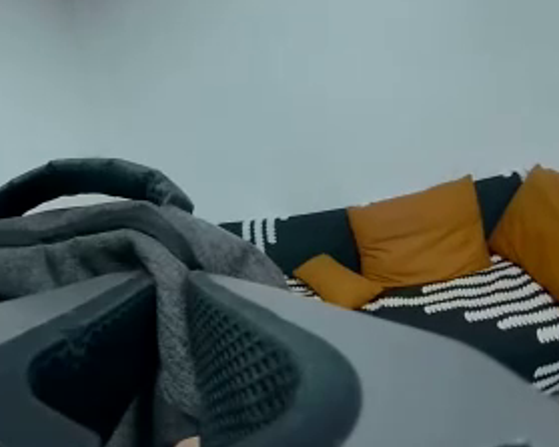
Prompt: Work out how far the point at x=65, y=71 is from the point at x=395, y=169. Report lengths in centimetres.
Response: about 221.9 cm

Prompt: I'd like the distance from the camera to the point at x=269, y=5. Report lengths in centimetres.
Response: about 145.2 cm

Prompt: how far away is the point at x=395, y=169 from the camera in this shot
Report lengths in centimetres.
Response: about 165.8 cm

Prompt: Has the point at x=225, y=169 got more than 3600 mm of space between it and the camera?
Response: no

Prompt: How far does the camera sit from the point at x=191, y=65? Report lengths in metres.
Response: about 1.655 m

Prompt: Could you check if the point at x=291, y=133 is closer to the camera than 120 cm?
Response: no

